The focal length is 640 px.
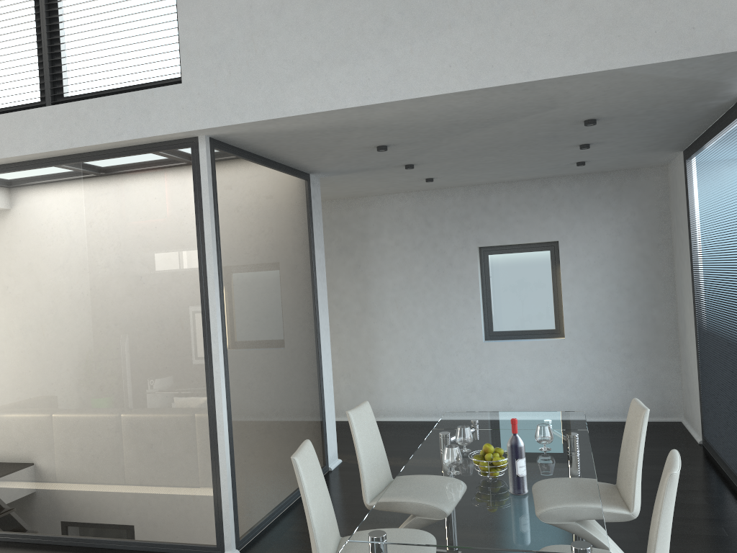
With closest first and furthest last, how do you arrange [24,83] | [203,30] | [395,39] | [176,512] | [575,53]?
[575,53], [395,39], [203,30], [176,512], [24,83]

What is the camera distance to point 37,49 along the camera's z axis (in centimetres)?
446

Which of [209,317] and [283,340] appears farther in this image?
[283,340]

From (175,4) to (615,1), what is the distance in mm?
2646

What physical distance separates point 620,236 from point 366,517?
5.24m

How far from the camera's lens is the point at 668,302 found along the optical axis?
6760 mm

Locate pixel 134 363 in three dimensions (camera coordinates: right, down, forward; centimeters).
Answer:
(-157, 58, 427)

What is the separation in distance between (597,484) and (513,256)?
15.6 ft

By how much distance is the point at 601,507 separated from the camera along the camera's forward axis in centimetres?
258

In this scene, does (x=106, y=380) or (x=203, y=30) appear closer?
(x=203, y=30)

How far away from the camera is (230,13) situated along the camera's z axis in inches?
152

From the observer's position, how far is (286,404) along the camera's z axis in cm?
501

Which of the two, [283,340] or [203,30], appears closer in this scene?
[203,30]

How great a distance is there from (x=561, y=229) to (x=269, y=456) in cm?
415

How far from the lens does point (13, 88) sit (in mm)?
4526

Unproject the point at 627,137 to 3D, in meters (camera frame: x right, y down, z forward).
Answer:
(2.06, -1.10, 5.08)

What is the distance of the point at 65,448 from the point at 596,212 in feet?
18.3

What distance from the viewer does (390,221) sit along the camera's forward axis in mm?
7612

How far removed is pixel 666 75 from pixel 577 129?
4.04ft

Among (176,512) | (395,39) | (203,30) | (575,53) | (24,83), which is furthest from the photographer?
(24,83)

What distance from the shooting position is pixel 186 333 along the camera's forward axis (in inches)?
163

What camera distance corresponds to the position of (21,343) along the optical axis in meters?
4.53

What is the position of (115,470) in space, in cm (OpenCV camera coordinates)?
(-171, 131, 432)
